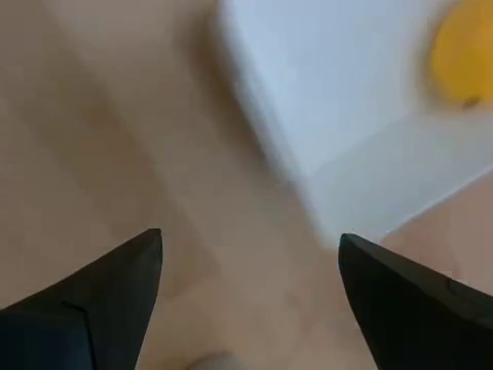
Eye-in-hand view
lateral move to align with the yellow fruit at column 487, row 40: 0.133 metres to the right
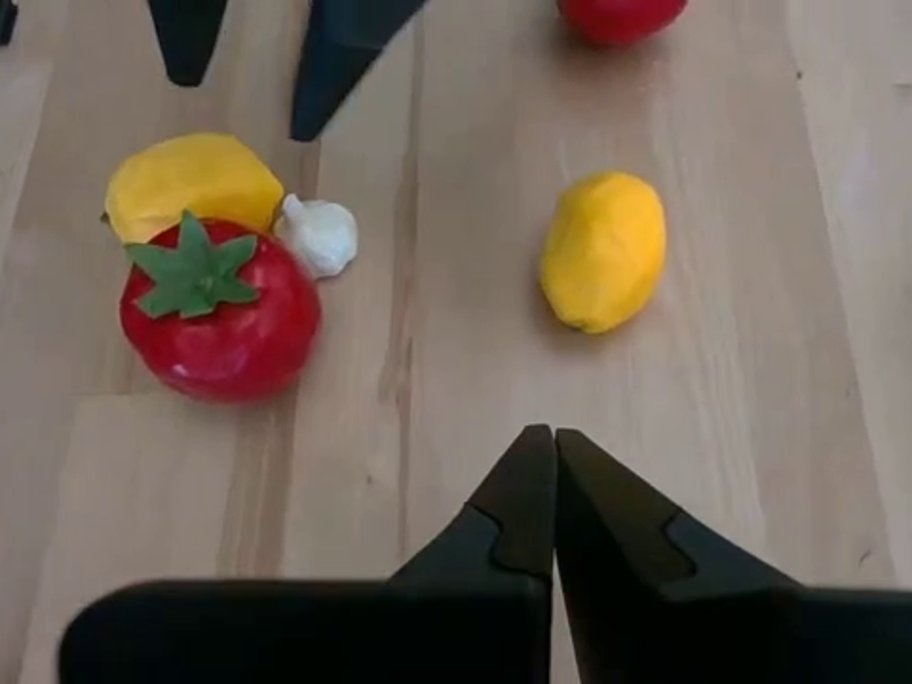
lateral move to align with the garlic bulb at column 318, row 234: 0.086 metres to the left
